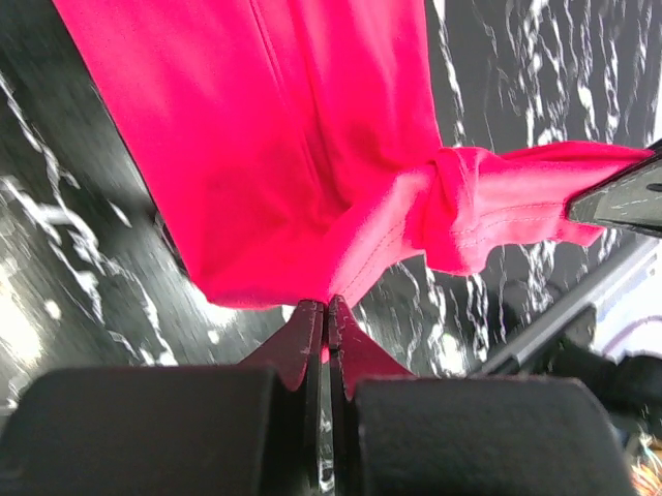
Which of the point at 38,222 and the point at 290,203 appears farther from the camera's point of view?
the point at 290,203

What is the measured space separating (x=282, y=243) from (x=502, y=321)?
31.0 centimetres

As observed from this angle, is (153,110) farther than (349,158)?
No

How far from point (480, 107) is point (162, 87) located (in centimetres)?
26.0

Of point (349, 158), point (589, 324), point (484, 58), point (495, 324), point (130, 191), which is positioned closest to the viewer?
point (130, 191)

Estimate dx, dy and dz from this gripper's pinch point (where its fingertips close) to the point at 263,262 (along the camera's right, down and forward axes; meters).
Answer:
(-0.040, -0.012, 0.096)

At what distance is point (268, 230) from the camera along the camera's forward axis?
0.832ft

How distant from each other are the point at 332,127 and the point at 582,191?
146 millimetres

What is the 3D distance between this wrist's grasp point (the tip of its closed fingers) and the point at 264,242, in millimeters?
113

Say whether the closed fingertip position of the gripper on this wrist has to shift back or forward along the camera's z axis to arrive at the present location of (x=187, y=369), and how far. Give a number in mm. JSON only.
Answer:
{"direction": "back", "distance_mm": 115}

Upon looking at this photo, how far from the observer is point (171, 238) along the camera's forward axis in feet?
0.76

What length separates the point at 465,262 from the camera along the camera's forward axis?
185mm

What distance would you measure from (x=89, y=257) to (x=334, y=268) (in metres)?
0.15

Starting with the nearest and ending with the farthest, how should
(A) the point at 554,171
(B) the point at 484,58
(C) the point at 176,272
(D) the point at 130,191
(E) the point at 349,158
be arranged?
(A) the point at 554,171
(D) the point at 130,191
(C) the point at 176,272
(E) the point at 349,158
(B) the point at 484,58

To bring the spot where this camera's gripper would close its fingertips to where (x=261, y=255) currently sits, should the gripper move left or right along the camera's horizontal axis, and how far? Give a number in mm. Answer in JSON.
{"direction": "left", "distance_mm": 42}

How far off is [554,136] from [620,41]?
14.4 centimetres

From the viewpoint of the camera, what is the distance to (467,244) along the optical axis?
0.596 ft

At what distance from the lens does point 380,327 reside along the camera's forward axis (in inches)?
13.56

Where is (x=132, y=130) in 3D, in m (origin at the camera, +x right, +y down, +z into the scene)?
(-0.103, -0.062, 0.206)

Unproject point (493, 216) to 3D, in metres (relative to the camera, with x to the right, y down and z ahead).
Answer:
(0.076, -0.017, 0.189)

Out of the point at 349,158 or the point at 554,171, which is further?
the point at 349,158

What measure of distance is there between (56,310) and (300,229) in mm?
141

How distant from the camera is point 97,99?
0.20 meters

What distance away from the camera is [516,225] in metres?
0.20

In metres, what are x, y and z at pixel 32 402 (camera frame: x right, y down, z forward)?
(-0.024, 0.012, 0.032)

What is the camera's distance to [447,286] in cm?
38.1

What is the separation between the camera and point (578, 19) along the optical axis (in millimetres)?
393
